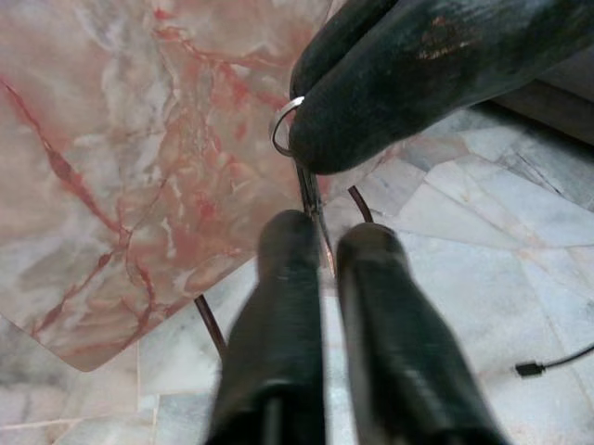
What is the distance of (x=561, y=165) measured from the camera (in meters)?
1.155

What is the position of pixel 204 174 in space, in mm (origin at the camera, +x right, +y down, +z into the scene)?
(-132, -67, 512)

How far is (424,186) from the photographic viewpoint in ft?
3.631

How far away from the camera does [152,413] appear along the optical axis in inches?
29.05

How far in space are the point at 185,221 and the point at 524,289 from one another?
2.603ft

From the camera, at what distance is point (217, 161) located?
0.515 meters

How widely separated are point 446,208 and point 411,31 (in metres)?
1.061

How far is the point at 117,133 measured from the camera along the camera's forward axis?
1.310 feet

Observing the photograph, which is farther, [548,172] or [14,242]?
[548,172]

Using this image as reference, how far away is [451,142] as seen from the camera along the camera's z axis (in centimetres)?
123.8

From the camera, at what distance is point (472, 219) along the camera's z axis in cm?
102.4

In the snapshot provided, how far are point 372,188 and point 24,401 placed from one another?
962mm

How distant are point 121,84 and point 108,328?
349 millimetres

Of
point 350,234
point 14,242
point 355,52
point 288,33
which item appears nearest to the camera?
point 355,52

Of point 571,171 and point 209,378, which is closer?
point 209,378

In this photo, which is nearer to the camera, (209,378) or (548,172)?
(209,378)

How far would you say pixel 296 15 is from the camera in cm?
47.7

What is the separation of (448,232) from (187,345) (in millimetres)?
709

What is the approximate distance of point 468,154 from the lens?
3.931 feet

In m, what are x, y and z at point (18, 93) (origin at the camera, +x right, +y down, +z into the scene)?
(-0.245, -0.113, 0.322)

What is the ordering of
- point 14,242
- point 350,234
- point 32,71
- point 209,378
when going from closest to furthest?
point 350,234 → point 32,71 → point 14,242 → point 209,378

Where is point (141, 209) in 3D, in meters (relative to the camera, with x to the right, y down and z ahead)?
(-0.202, -0.017, 0.473)
